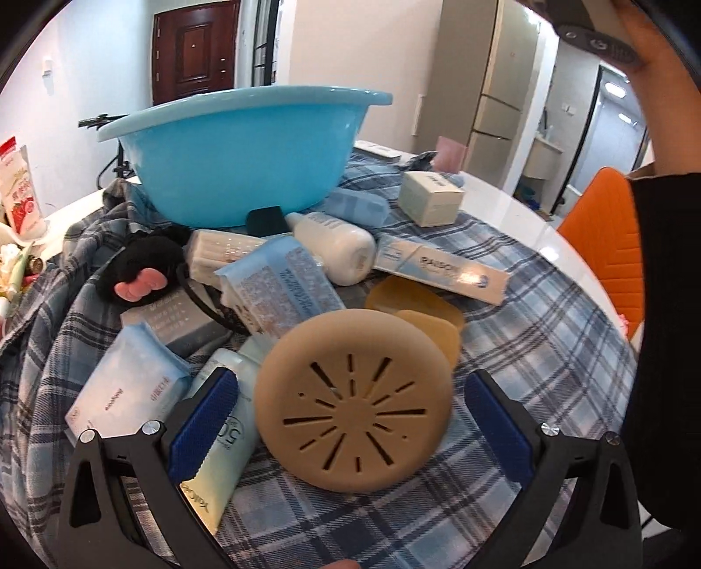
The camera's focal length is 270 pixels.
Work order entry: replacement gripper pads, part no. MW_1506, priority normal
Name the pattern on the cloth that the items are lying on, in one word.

Plaid

The tan disc at pixel [353, 401] is how far from the camera (m)?

0.092

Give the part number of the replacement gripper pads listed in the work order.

MW_1506

From the camera's point of view, is the spot at [362, 495] or the basin at pixel [246, 153] farther away?

basin at pixel [246, 153]

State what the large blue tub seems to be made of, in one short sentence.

It seems to be made of plastic.

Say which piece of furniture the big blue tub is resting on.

A cloth-covered table

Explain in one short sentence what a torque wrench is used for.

It tightens a bolt or nut to a set torque.

